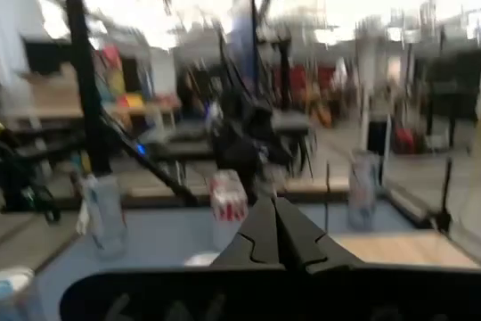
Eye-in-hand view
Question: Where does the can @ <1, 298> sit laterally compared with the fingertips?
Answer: 22.8 cm to the left to line up with the can @ <1, 298>.

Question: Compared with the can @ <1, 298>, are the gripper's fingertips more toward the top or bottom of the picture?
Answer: The gripper's fingertips are closer to the top edge than the can @ <1, 298>.

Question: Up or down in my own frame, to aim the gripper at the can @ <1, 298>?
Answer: For pointing at the can @ <1, 298>, the required vertical shift in the end effector's frame is down.

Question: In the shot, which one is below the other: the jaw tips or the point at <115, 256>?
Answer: The point at <115, 256> appears below the jaw tips in the shot.

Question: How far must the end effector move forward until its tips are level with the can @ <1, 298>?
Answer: 9.9 cm from the fingertips.

